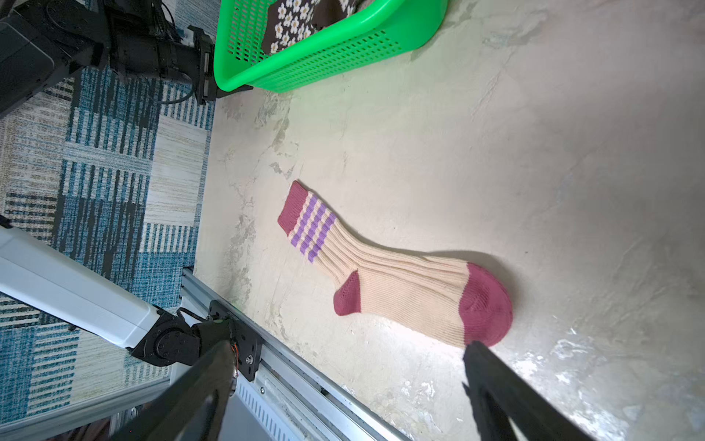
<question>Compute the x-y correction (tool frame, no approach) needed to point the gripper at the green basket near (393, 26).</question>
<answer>right 3.9 cm, up 13.3 cm</answer>
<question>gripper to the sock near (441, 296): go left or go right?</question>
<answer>right</answer>
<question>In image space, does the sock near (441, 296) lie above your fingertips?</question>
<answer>yes</answer>
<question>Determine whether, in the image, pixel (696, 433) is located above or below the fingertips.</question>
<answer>below</answer>
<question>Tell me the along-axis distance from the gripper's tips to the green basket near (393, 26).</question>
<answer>about 21.3 cm</answer>
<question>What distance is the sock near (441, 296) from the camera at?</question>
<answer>about 23.3 cm</answer>
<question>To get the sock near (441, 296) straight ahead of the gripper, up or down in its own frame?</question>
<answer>down</answer>
